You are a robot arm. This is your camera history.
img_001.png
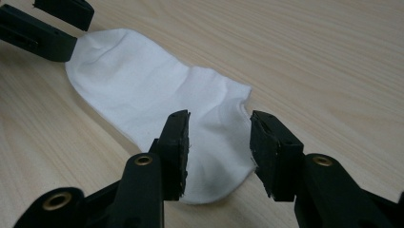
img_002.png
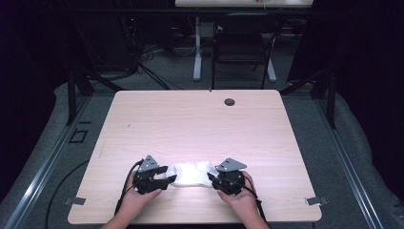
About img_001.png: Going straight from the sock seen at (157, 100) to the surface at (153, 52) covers 0.051 metres.
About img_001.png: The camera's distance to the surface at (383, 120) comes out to 0.161 metres.
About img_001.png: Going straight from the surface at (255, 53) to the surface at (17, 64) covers 0.226 metres.
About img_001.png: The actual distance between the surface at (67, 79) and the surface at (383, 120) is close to 0.265 metres.
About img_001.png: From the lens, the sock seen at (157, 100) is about 0.162 metres away.
